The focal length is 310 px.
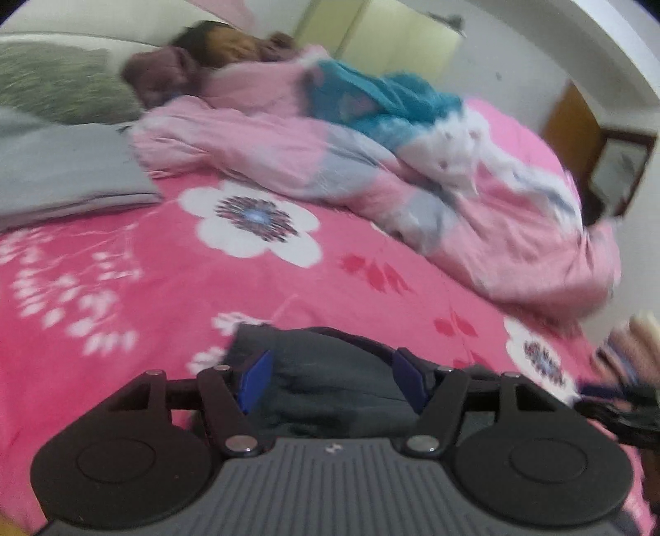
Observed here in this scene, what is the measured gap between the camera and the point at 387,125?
2.354ft

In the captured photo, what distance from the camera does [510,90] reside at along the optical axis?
1.894 meters

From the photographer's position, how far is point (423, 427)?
0.217 feet

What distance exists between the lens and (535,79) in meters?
1.771

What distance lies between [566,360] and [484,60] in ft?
8.174

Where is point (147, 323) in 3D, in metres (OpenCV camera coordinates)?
(-0.142, 0.032, 0.206)

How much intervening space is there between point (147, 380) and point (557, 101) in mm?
3111

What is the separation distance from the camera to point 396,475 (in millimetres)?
50

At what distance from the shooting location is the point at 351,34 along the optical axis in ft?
5.150

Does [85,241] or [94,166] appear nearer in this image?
[85,241]

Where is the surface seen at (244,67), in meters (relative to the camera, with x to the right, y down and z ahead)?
(-0.231, -0.570, 0.646)

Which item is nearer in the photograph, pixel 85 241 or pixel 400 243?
pixel 85 241

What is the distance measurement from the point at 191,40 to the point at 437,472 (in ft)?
3.212

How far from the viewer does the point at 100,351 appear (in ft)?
0.536

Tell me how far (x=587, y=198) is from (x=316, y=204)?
288.7 cm

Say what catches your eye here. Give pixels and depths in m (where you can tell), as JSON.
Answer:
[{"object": "pink flowered bedsheet", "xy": [144, 288], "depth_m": 0.234}, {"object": "pink quilt", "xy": [288, 136], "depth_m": 0.567}, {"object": "person", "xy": [222, 45], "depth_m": 0.624}, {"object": "teal cloth", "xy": [371, 103], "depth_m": 0.694}, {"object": "grey pillow", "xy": [62, 173]}, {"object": "dark grey garment", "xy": [325, 371]}]

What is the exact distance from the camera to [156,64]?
52.0 centimetres

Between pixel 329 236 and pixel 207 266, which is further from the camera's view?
pixel 329 236
